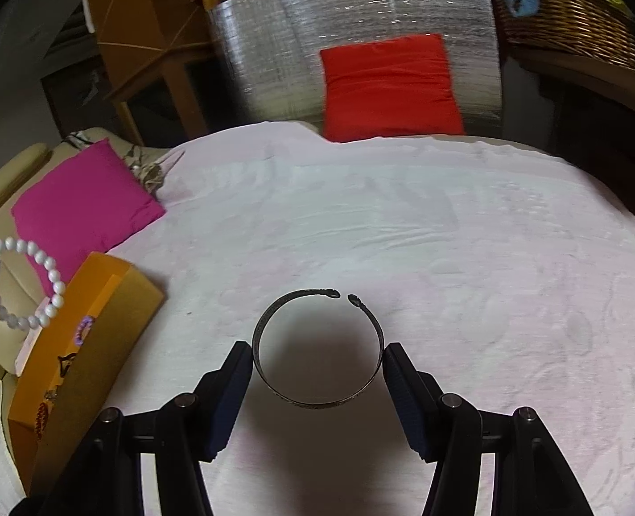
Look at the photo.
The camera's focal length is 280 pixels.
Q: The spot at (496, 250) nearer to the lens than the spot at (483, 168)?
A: yes
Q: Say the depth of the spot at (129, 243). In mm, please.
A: about 508 mm
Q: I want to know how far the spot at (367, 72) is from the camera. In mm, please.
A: about 690 mm
